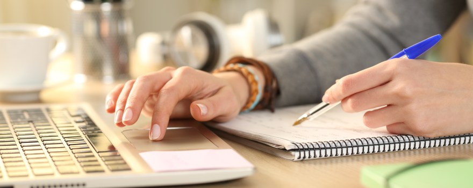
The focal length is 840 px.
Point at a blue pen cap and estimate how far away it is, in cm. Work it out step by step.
Position in the image: (418, 48)
Edges: (389, 59), (441, 37)
Span in the image = √((441 - 389)² + (59 - 37)²) = 56 px
Real span ≈ 4.7 cm
Depth = focal length · real span / span in the image = 840 · 4.7 / 56 = 70.5 cm
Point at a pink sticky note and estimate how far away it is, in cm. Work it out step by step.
Position in the image: (193, 159)
Edges: (144, 159), (247, 160)
Span in the image = √((247 - 144)² + (160 - 159)²) = 103 px
Real span ≈ 7.5 cm
Depth = focal length · real span / span in the image = 840 · 7.5 / 103 = 61.2 cm
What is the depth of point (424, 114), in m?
0.70
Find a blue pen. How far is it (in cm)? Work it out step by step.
Position in the image: (402, 55)
Edges: (292, 124), (441, 35)
Span in the image = √((441 - 292)² + (124 - 35)²) = 174 px
Real span ≈ 14.7 cm
Depth = focal length · real span / span in the image = 840 · 14.7 / 174 = 71.0 cm
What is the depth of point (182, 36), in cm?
115.3
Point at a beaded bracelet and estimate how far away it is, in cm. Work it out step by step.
Position in the image: (268, 81)
Edges: (242, 56), (273, 111)
Span in the image = √((273 - 242)² + (111 - 56)²) = 63 px
Real span ≈ 6.4 cm
Depth = focal length · real span / span in the image = 840 · 6.4 / 63 = 85.3 cm
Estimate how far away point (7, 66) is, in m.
0.97
